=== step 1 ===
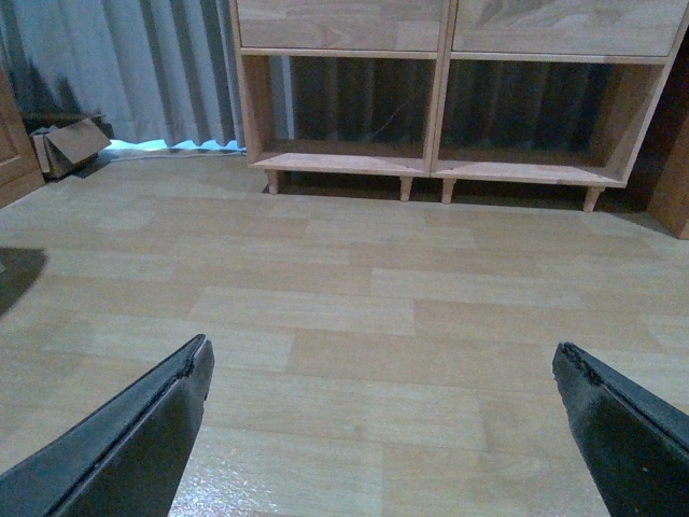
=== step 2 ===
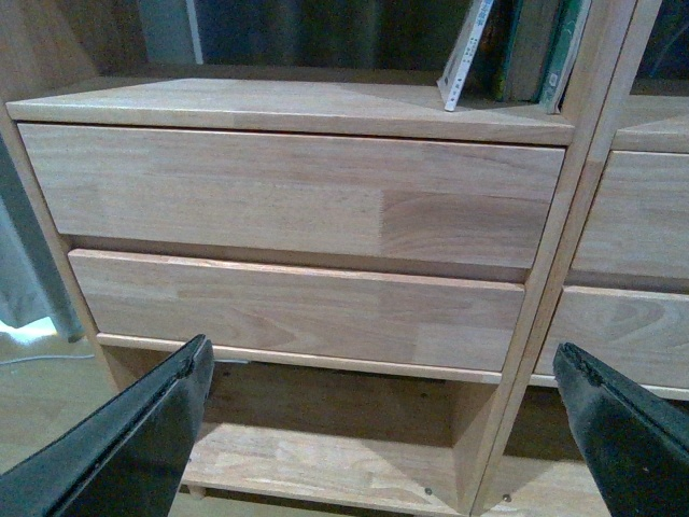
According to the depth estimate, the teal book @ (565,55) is 393 mm from the camera.
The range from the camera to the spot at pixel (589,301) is 474 mm.
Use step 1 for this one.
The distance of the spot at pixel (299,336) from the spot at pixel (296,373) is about 96 mm.
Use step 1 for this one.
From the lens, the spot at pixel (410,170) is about 1412 mm away.
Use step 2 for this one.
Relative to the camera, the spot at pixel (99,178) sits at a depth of 466 mm.
